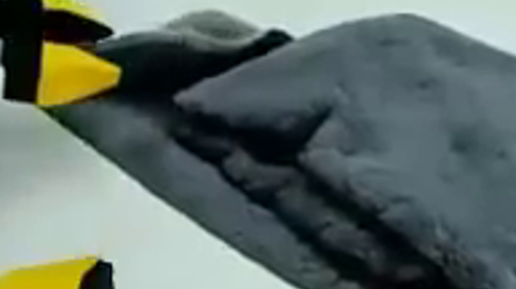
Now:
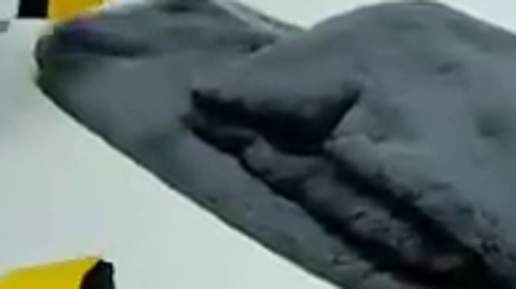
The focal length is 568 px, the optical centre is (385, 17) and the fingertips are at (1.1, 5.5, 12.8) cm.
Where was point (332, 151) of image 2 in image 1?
[305, 163]
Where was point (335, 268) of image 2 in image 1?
[305, 276]
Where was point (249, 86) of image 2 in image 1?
[231, 101]
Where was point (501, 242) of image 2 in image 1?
[460, 255]
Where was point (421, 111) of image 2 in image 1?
[394, 125]
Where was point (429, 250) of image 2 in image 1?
[392, 260]
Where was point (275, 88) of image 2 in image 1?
[255, 102]
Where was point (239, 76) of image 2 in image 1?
[221, 90]
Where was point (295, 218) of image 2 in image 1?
[269, 225]
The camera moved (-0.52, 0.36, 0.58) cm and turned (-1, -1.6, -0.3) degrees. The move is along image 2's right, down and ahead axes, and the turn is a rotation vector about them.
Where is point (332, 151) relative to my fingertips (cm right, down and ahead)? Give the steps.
Same point in image 1: (305, 163)
Lens distortion: too large to triangulate
Depth by eye ≈ 22.4 cm
Right of the camera = (x − centre x) × depth / focal length = (332 − 385) × 22.4 / 568 = -2.1 cm
Down from the camera = (y − centre y) × depth / focal length = (151 − 17) × 22.4 / 568 = 5.3 cm
Offset = (right, down, depth) − fingertips = (-2.1, 5.3, 22.4) − (1.1, 5.5, 12.8) = (-3.2, -0.2, 9.6) cm
Would the fingertips close on that exact spot? no
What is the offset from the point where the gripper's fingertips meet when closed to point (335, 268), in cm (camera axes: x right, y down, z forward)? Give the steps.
Same point in image 1: (305, 276)
Lens distortion: too large to triangulate
Depth by eye ≈ 20.3 cm
Right of the camera ≈ -1.9 cm
Down from the camera ≈ 9.7 cm
Offset = (right, down, depth) − fingertips = (-1.9, 9.7, 20.3) − (1.1, 5.5, 12.8) = (-3.0, 4.2, 7.5) cm
Would the fingertips close on that exact spot? no
